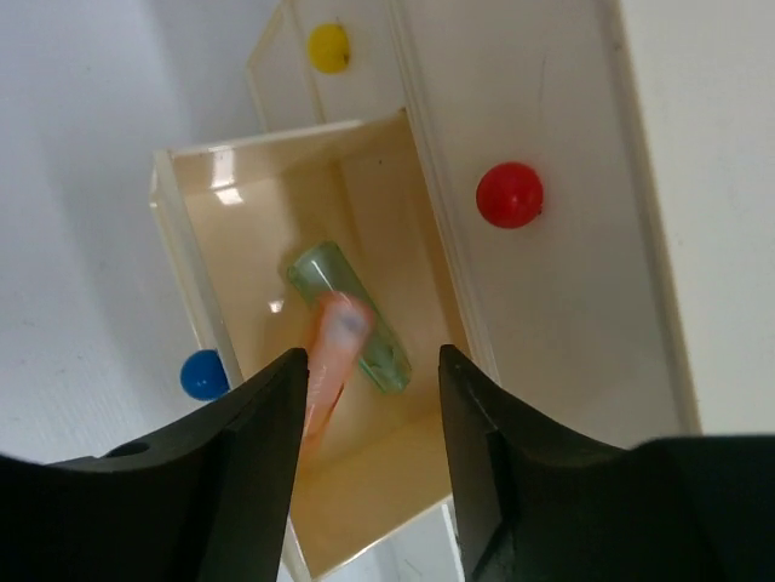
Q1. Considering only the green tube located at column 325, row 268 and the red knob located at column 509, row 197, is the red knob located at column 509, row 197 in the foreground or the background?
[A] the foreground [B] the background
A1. A

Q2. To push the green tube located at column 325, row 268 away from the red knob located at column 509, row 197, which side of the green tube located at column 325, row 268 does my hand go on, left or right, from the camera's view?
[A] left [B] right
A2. B

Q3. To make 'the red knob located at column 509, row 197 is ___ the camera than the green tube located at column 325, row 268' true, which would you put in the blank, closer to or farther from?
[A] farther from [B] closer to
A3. B

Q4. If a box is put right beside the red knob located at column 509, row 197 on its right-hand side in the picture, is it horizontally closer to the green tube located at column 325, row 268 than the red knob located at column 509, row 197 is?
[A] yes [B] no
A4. B

